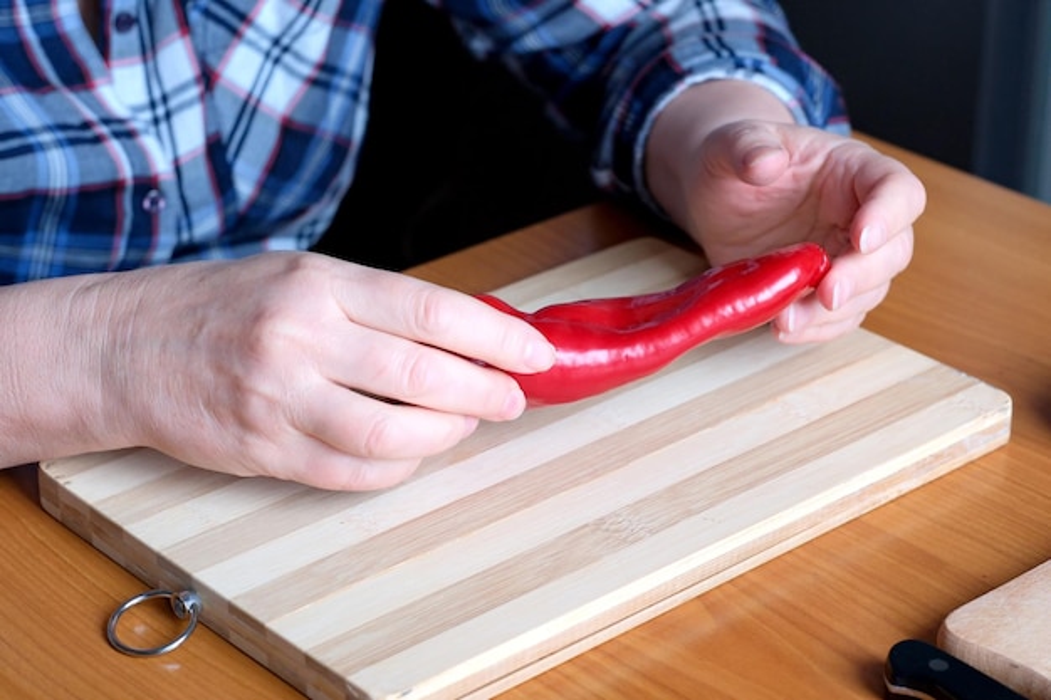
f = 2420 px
> How far is the red chili pepper from me, looking through this camera? [centimeters] Digits only.
88.4
> the metal ring further from lens than the point at (672, 160)
Answer yes or no.
No
> What's the camera depth reading for the point at (653, 187)? [centimeters] Digits only.
104.7
> Compared with the point at (909, 474), is the point at (51, 89) farther from the camera? Answer yes or no.
Yes
